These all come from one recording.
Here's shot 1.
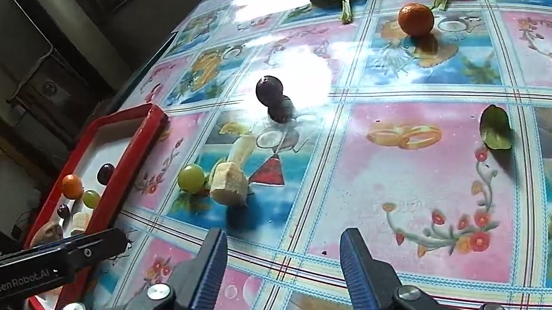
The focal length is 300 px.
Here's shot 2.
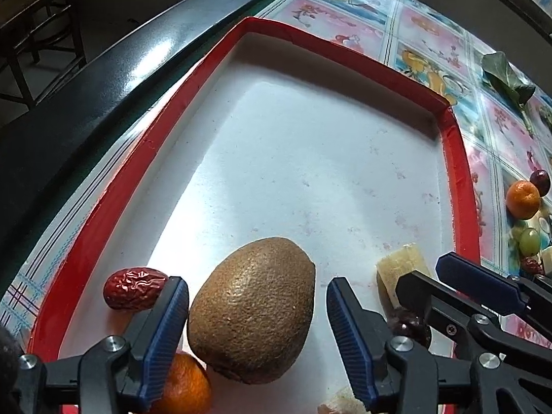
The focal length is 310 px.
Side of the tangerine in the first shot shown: right.
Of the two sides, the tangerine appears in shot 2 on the left.
